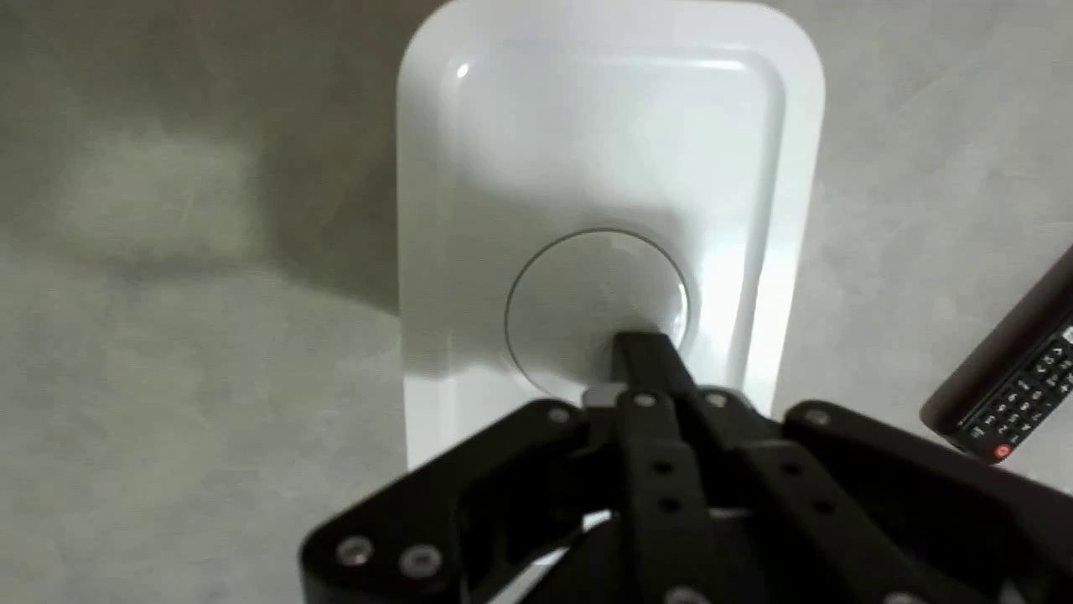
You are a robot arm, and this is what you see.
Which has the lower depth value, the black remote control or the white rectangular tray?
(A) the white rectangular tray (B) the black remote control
A
